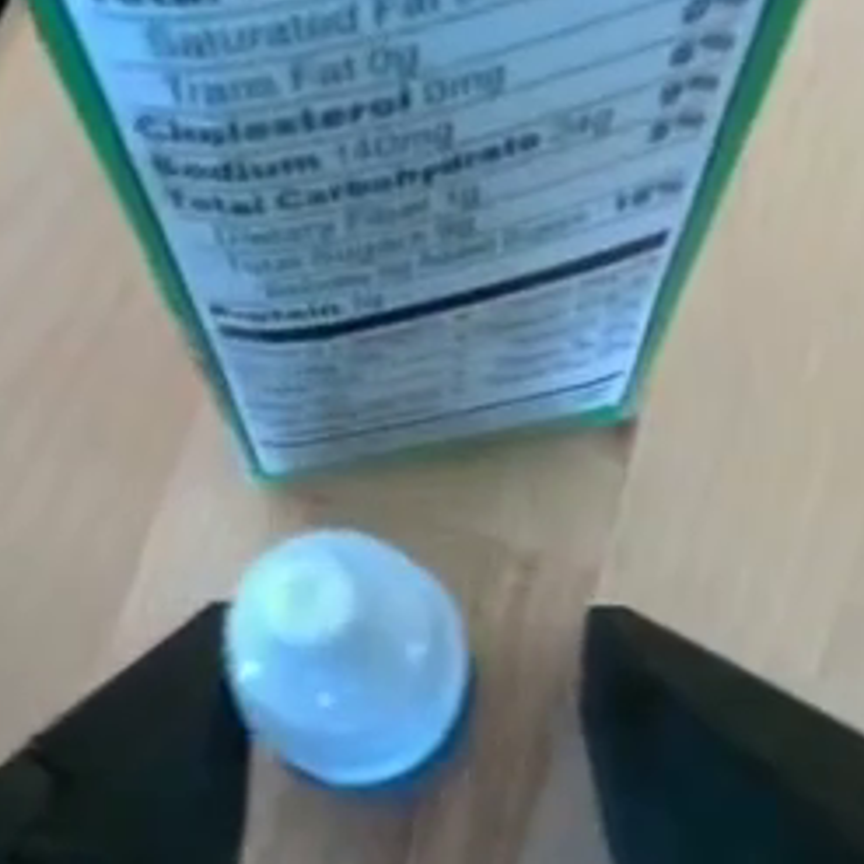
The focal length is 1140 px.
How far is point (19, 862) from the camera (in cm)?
6.0
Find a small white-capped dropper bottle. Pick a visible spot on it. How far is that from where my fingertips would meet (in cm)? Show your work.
Where the fingertips would meet: pixel (431, 656), depth ≈ 10.9 cm
Small white-capped dropper bottle: pixel (348, 641), depth ≈ 8.5 cm
Forward = object depth - fingertip depth = 8.5 - 10.9 = -2.4 cm
Right of the fingertips ≈ -0.9 cm
Down from the fingertips ≈ -0.5 cm
Total distance = √(forward² + right² + down²) = √((-2.4)² + (-0.9)² + (-0.5)²) = 2.6 cm
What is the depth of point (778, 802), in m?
0.07
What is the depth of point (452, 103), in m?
0.06
